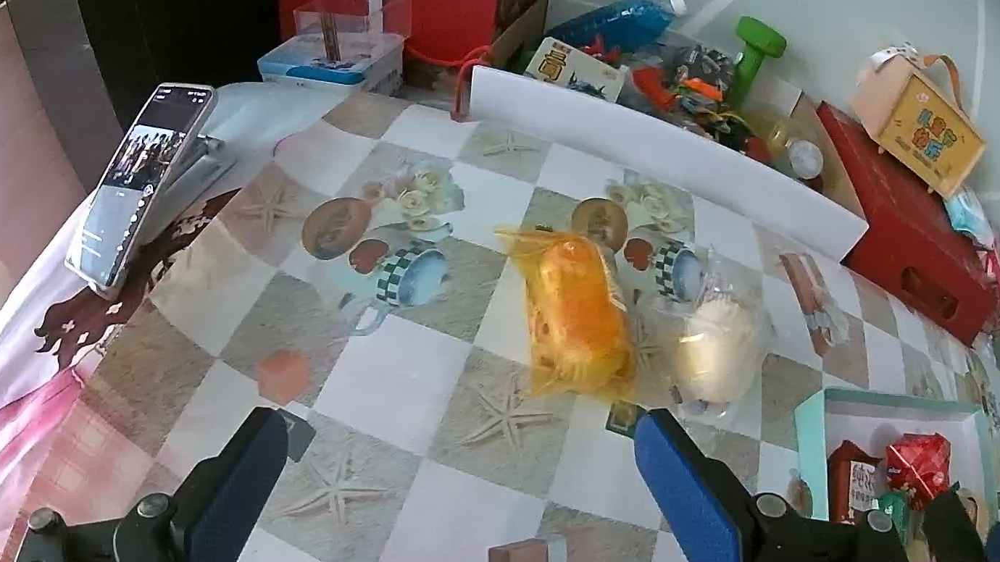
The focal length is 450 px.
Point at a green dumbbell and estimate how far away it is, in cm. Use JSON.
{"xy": [759, 53], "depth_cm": 42.0}
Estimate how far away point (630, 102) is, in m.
0.45
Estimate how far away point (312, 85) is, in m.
0.41
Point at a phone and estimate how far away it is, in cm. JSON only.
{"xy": [143, 179], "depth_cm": 24.8}
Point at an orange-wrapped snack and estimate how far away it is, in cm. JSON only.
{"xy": [578, 319], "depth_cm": 20.1}
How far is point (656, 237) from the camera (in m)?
0.29
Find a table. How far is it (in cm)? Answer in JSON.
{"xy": [432, 523], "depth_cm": 18.1}
